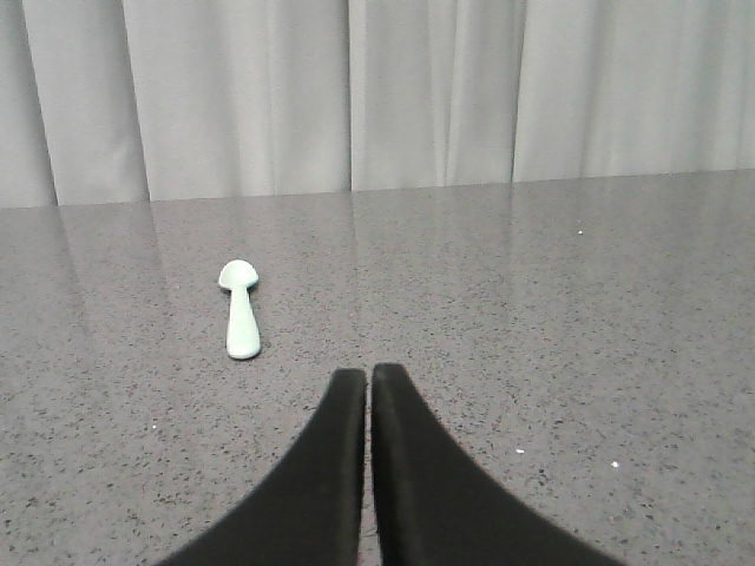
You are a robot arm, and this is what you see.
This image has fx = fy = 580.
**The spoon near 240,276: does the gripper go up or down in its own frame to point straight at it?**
down

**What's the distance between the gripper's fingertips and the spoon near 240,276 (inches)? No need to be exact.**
15in

